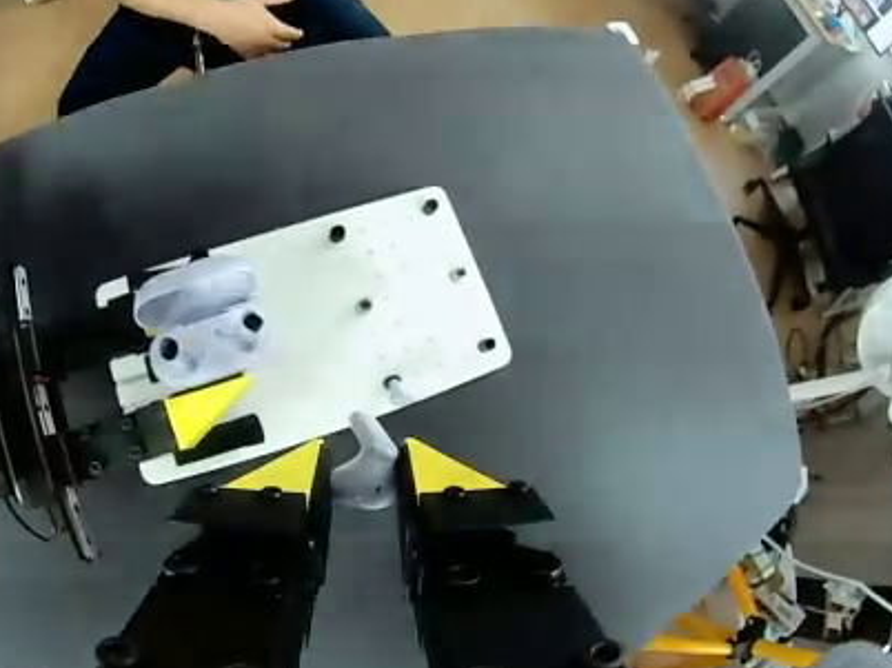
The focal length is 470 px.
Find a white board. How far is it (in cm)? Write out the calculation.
Location: (429, 331)
Endpoints: (266, 233), (333, 431)
Size in the image = sqrt((333 - 266)^2 + (431 - 233)^2) = 209 px
Physical size: about 15.8 cm
Depth = focal length * physical size / size in the image = 470 * 15.8 / 209 = 35.5 cm
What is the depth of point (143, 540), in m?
0.28
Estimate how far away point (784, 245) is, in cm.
141.1
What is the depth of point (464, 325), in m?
0.36
